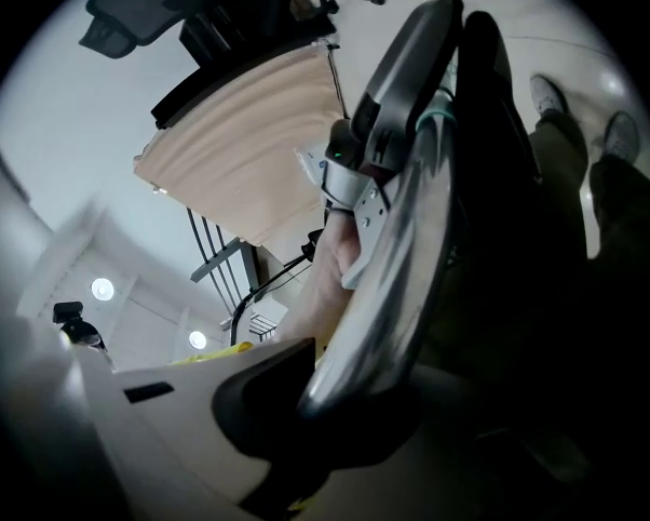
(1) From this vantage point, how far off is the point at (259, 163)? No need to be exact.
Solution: roughly 4 feet
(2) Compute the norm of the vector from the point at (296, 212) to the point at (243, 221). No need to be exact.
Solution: roughly 2 feet
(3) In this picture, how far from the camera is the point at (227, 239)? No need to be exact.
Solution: roughly 7 feet
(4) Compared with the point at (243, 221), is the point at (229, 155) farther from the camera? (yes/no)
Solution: no
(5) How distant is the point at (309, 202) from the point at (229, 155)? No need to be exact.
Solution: roughly 4 feet
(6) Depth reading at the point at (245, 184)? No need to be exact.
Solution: roughly 4 feet
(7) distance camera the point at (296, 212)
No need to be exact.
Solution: roughly 7 feet
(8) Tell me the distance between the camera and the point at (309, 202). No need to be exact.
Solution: roughly 6 feet
